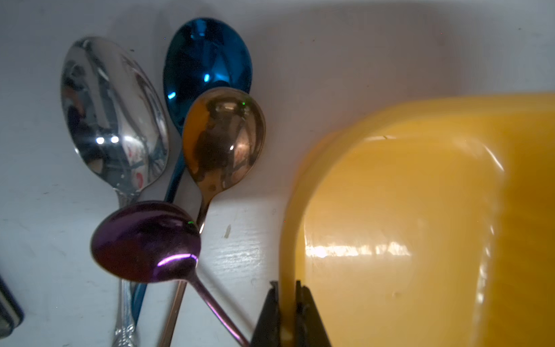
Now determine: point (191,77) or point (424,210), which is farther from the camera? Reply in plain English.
Comparing how far point (191,77) and point (424,210) are from the camera, the farther is point (424,210).
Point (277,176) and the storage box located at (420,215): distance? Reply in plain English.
The distance of point (277,176) from the storage box located at (420,215) is about 9.6 cm.
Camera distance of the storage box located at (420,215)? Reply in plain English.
The range from the camera to the storage box located at (420,215) is 14.4 cm.
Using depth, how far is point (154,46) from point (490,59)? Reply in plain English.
The direct distance between point (154,46) and point (490,59) works out to 19.9 cm.
